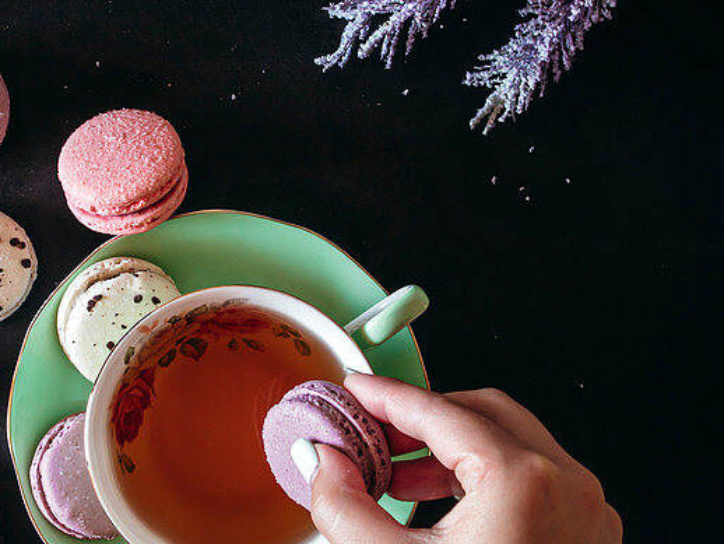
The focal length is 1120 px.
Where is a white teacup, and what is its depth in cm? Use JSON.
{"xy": [147, 350], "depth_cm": 35.3}
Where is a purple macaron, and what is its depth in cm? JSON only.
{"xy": [329, 428], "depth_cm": 30.7}
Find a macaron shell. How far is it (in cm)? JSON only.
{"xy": [69, 483], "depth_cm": 37.5}
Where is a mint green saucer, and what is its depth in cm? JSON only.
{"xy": [70, 390], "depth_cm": 38.5}
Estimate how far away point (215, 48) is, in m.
0.414
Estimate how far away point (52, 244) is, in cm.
41.5
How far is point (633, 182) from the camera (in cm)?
41.9
